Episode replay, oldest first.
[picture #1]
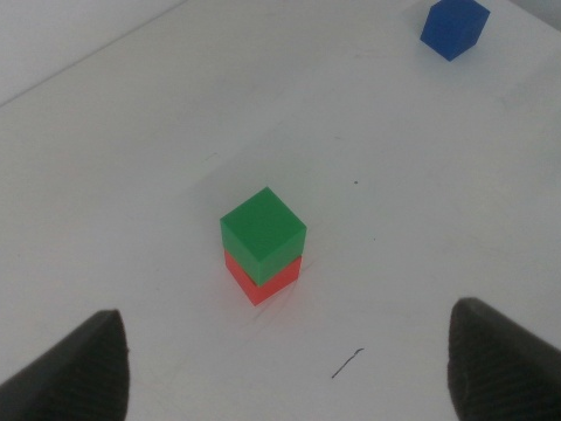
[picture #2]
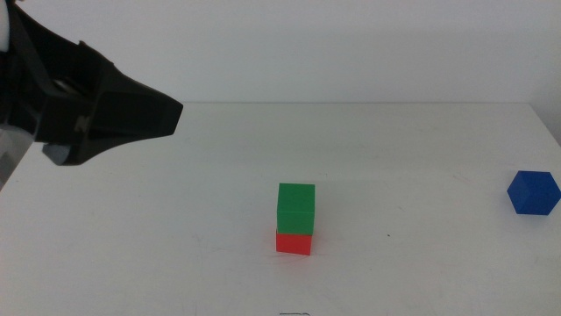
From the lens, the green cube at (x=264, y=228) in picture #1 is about 416 mm away.
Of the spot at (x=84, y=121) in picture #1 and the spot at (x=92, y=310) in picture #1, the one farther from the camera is the spot at (x=84, y=121) in picture #1.
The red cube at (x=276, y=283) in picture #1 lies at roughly 475 mm from the camera.
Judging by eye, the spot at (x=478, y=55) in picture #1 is 669 mm from the camera.
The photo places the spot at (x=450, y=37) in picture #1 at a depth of 639 mm.
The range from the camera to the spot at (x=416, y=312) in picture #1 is 495 mm.
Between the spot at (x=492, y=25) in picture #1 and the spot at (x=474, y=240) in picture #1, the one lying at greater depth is the spot at (x=492, y=25) in picture #1.
